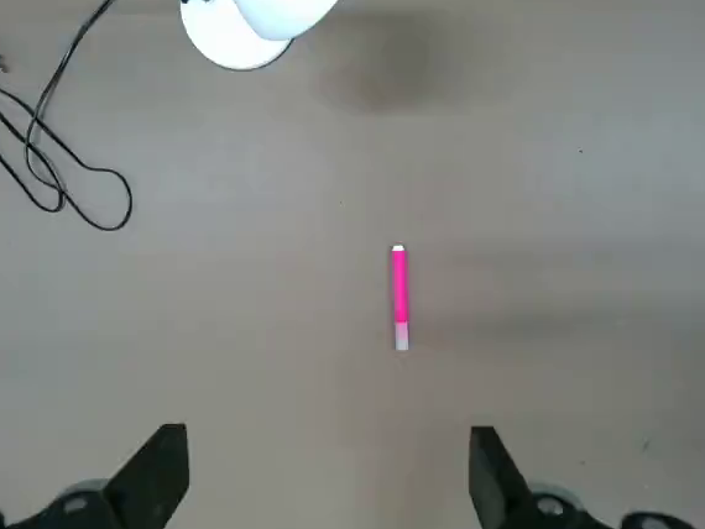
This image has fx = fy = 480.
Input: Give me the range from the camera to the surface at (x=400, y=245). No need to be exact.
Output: approx. 24 inches
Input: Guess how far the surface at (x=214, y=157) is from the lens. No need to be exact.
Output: approx. 24 inches
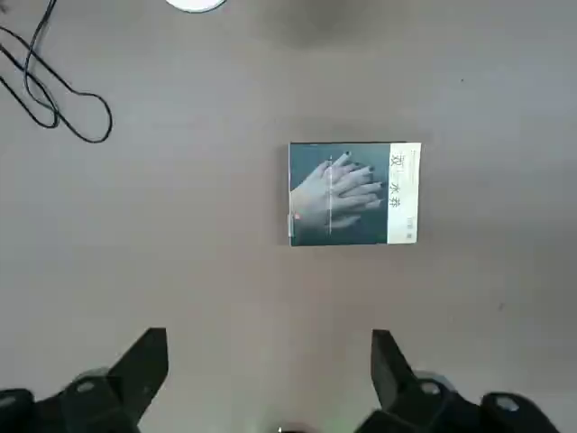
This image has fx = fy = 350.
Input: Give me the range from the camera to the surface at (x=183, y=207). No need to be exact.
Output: approx. 23 inches
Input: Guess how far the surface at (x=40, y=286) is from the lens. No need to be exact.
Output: approx. 25 inches
